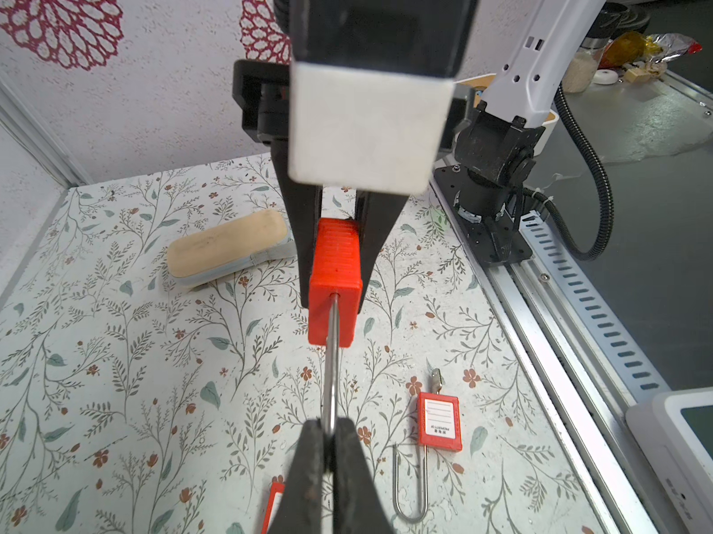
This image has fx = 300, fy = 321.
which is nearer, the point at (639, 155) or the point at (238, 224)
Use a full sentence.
Of the point at (639, 155) and the point at (238, 224), the camera is closer to the point at (238, 224).

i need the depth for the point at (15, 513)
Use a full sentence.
From the look of it, the point at (15, 513) is 272 mm from the camera.

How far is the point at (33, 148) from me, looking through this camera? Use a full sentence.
The point at (33, 148) lies at roughly 529 mm from the camera.

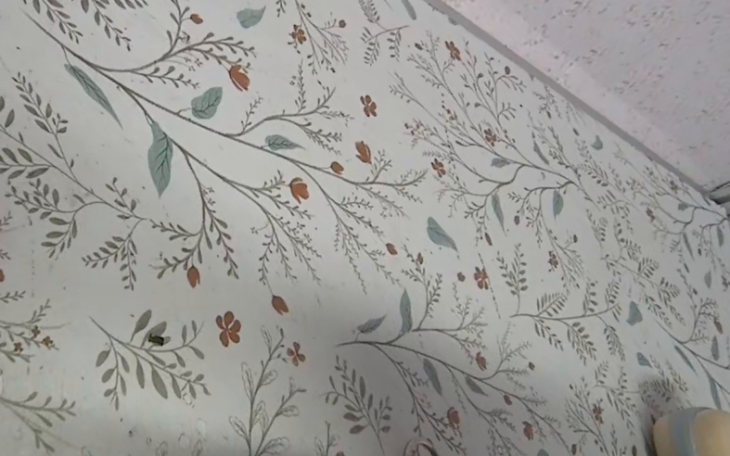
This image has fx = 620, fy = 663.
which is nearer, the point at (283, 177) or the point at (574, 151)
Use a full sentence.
Of the point at (283, 177) and the point at (574, 151), the camera is closer to the point at (283, 177).

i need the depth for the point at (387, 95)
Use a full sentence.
From the look of it, the point at (387, 95) is 492 mm from the camera.

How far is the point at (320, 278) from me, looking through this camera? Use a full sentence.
The point at (320, 278) lies at roughly 378 mm from the camera.

